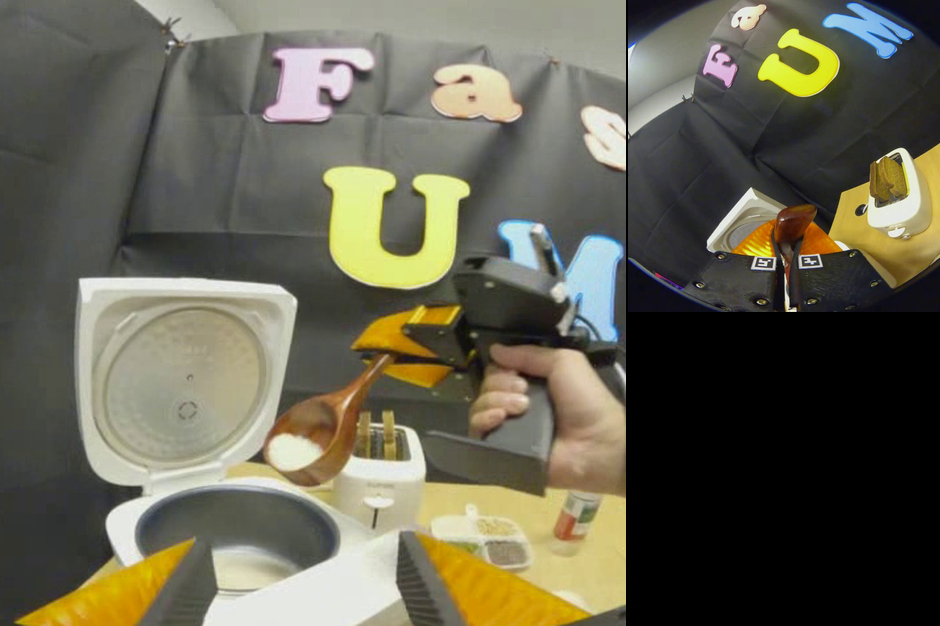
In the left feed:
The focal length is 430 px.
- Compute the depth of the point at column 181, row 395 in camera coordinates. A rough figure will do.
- Maybe 44 centimeters.
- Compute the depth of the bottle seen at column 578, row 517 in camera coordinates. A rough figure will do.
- Maybe 51 centimeters.
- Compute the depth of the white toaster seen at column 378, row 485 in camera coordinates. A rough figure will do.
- Maybe 54 centimeters.
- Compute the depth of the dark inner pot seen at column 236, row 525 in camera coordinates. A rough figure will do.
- Maybe 46 centimeters.
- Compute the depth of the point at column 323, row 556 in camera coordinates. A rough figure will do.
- Maybe 40 centimeters.
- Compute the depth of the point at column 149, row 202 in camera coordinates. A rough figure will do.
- Maybe 103 centimeters.
